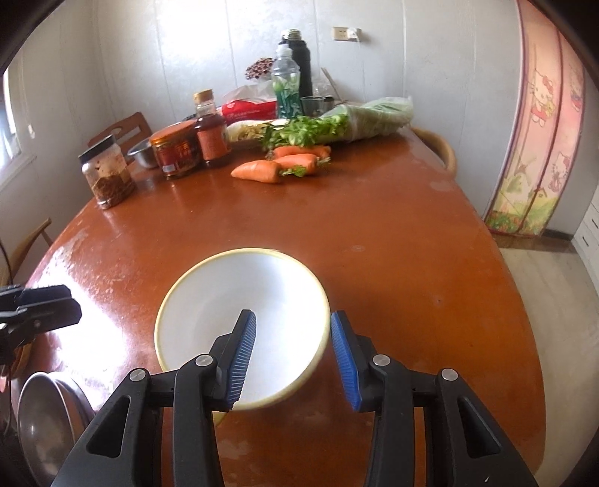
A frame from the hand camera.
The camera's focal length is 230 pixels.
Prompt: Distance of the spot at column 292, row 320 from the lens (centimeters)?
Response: 14.9 centimeters from the camera.

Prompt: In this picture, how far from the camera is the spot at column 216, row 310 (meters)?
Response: The spot at column 216, row 310 sits about 0.162 meters away.

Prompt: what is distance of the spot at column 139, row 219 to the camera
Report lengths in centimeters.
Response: It's 30.8 centimeters away.

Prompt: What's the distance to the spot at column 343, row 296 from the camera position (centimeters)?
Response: It's roughly 19.0 centimeters from the lens.

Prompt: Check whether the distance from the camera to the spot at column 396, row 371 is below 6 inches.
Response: yes

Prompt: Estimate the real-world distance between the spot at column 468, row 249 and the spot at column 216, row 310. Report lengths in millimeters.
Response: 269 millimeters

